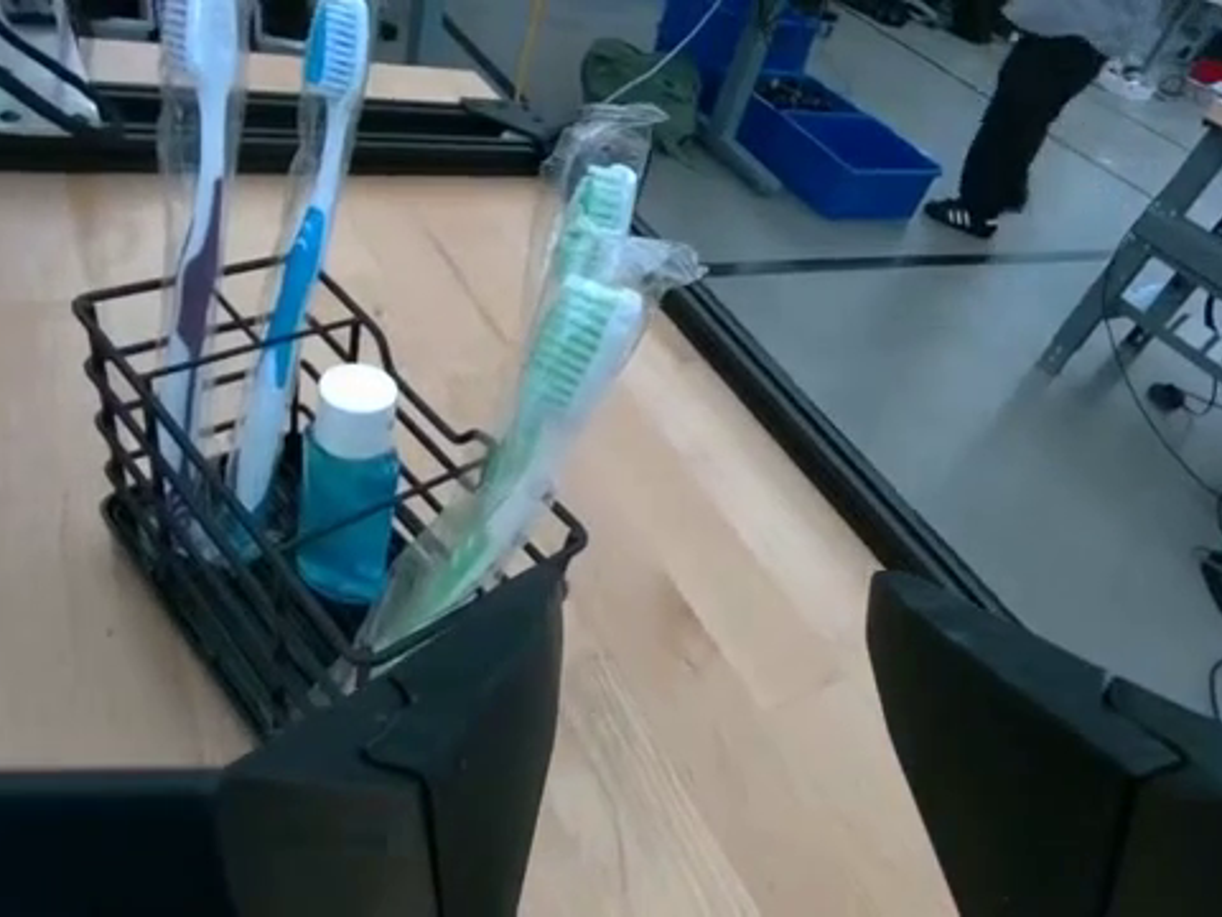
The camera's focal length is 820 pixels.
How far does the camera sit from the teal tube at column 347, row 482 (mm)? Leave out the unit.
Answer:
250
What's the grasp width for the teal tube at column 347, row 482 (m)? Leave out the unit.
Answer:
0.029
